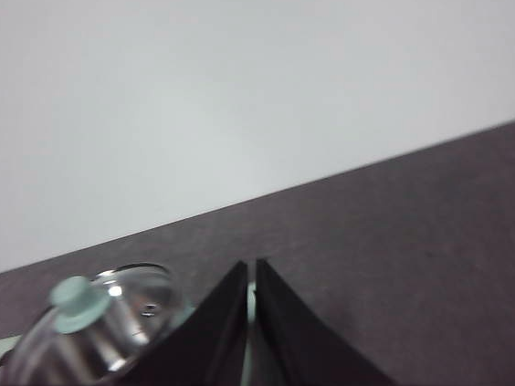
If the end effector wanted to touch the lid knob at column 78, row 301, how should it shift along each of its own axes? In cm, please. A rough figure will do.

14 centimetres to the left / 14 centimetres down / 17 centimetres forward

